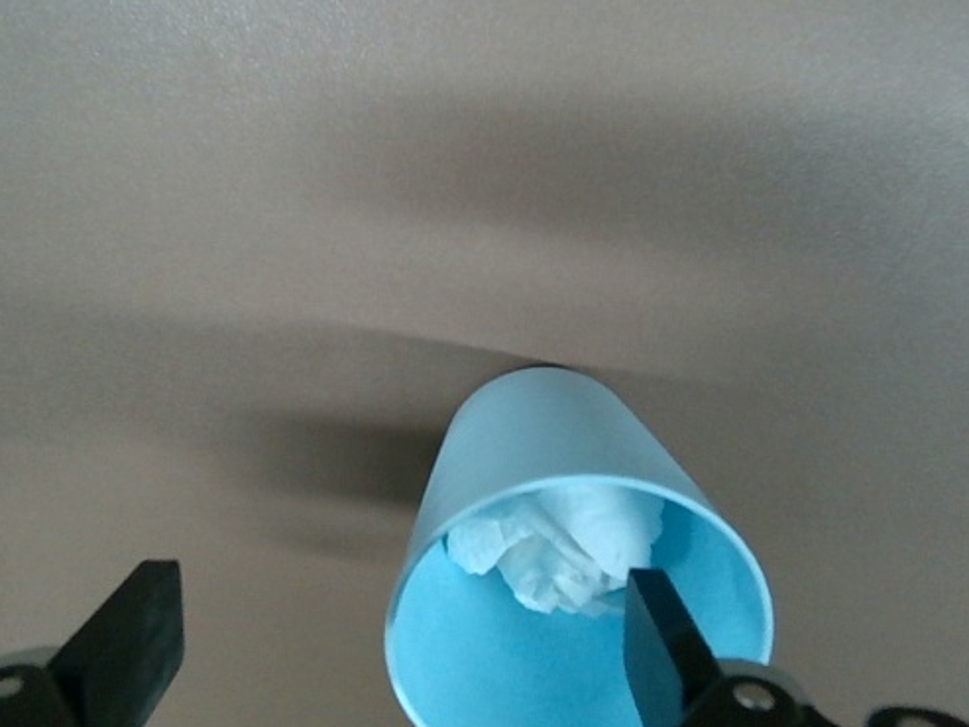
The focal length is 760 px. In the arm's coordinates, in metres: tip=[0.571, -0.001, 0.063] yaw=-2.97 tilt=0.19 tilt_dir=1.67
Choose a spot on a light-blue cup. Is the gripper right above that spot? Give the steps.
Light-blue cup: at (517, 690)
Where the gripper would land: (404, 608)
Gap right in the image ≈ 0.025 m
Gap up in the image ≈ -0.029 m
Image right, in the arm's axes = (cos(yaw), sin(yaw)) = (cos(-2.97), sin(-2.97)) = (-0.985, -0.171)
Image up, in the arm's axes = (-sin(yaw), cos(yaw)) = (0.171, -0.985)
Move = gap right × image right + gap up × image up = 0.025 × (-0.985, -0.171) + (-0.029) × (0.171, -0.985) = (-0.030, 0.024) m
Target = tip + move = (0.571, -0.001) + (-0.030, 0.024) = (0.541, 0.023) m
Distance to move = √((-0.030)² + 0.024²) = 0.038 m
Lined up (within 0.02 m)? 0.038 ≥ 0.02, so no
